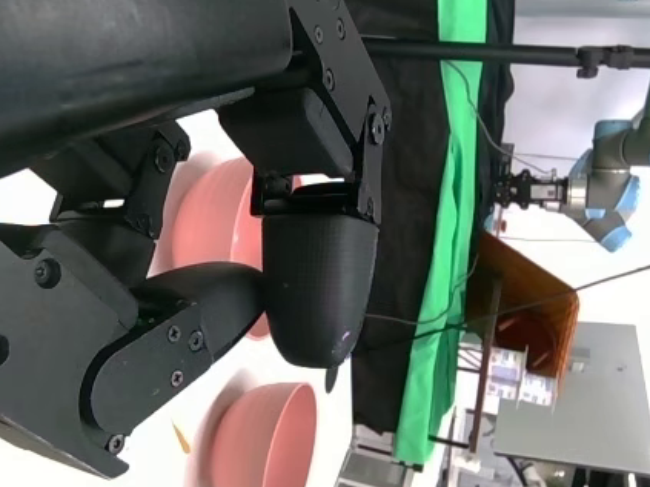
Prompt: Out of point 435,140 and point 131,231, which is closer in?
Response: point 131,231

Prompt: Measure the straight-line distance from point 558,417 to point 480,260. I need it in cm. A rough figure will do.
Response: 46

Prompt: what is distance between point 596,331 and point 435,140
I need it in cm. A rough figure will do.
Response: 107

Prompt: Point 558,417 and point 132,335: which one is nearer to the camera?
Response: point 132,335

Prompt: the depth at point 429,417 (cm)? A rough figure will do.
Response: 113

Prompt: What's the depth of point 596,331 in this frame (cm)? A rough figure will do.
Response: 171

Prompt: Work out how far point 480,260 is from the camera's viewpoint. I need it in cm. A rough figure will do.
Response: 133

